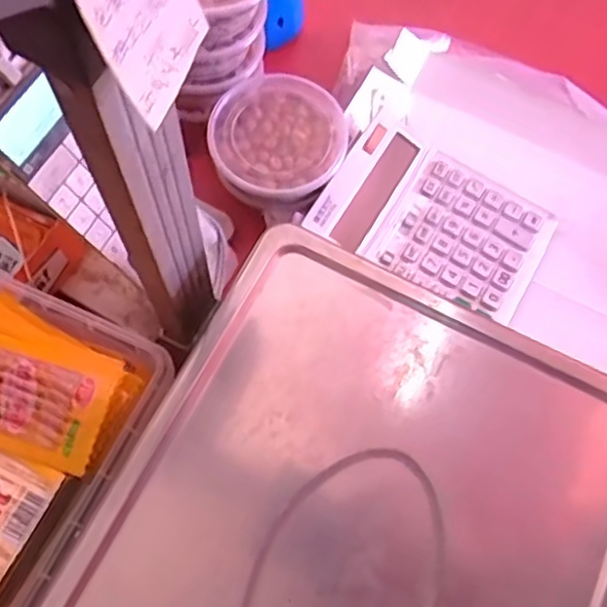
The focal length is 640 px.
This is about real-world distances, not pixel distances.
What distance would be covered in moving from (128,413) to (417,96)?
416mm

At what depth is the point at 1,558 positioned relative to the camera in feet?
1.157

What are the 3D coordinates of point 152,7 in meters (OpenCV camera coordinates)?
(-0.045, -0.088, 0.190)

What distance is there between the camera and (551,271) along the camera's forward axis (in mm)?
568

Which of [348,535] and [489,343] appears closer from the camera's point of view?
[348,535]

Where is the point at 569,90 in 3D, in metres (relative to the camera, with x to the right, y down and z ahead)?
(0.268, -0.215, 0.645)

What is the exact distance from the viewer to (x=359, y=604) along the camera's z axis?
31.8cm

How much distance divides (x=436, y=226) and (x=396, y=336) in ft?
0.690

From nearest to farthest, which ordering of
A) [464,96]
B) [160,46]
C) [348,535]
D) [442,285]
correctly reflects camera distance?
[160,46]
[348,535]
[442,285]
[464,96]

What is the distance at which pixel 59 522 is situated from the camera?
14.48 inches

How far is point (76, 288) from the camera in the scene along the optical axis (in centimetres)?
53.0

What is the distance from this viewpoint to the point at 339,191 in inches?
21.07

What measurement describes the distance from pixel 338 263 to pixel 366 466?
0.388 feet

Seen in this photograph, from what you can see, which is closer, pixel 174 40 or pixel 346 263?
pixel 174 40

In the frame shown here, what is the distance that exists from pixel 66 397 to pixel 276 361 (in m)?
0.127

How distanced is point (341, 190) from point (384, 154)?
0.198ft

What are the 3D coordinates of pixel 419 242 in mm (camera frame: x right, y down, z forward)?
(99, -52, 545)

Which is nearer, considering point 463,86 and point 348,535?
point 348,535

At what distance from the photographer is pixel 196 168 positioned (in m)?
0.597

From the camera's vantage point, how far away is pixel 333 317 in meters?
0.370

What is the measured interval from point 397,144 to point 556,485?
33.1 centimetres

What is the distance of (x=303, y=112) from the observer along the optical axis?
0.533 meters

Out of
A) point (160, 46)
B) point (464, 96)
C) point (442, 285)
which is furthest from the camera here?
point (464, 96)
